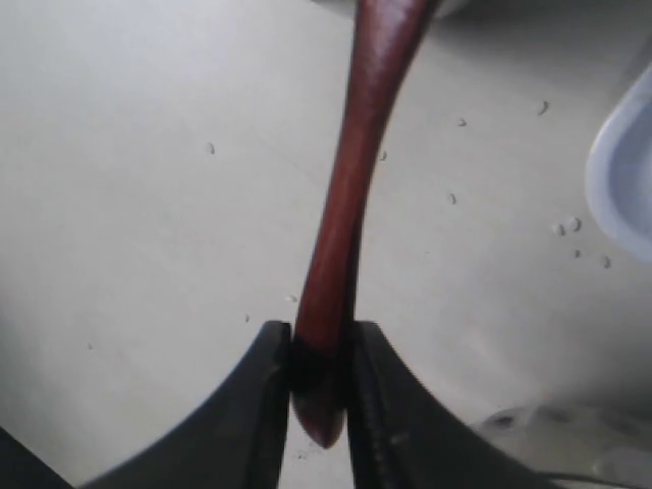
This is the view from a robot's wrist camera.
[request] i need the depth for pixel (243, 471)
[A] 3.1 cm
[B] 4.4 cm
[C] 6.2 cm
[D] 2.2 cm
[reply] [C] 6.2 cm
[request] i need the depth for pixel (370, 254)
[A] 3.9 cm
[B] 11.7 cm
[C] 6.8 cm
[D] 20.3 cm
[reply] [D] 20.3 cm
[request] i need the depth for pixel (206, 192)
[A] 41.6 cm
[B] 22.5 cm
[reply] [B] 22.5 cm
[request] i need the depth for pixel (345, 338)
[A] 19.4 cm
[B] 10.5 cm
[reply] [B] 10.5 cm
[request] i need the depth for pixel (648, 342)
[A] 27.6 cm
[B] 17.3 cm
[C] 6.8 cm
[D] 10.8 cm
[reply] [B] 17.3 cm
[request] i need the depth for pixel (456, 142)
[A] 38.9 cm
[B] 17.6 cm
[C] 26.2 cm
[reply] [B] 17.6 cm
